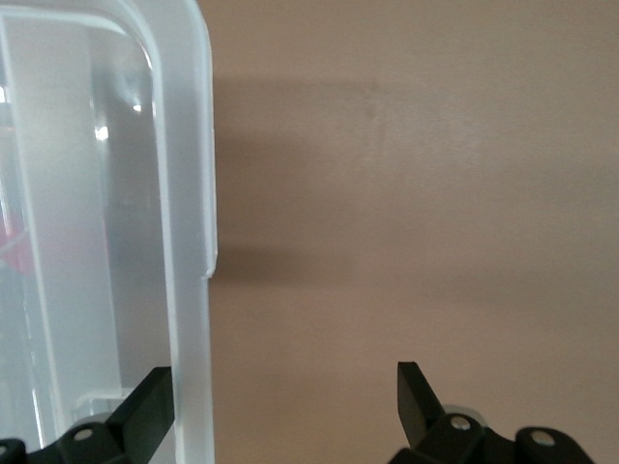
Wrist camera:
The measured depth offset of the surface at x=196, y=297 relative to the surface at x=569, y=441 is 53 mm.
